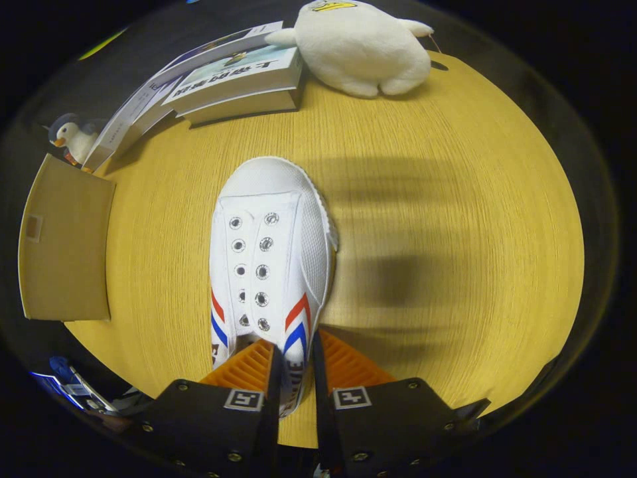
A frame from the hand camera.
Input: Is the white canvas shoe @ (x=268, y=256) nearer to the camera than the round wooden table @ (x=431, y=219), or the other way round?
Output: the white canvas shoe
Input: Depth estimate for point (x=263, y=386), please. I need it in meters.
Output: 0.077 m
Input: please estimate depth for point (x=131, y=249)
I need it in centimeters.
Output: 22.2 cm
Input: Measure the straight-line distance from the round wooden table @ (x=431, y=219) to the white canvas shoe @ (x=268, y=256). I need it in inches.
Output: 5.3 in
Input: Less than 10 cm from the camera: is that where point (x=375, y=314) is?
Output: no
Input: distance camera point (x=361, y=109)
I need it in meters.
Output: 0.193 m
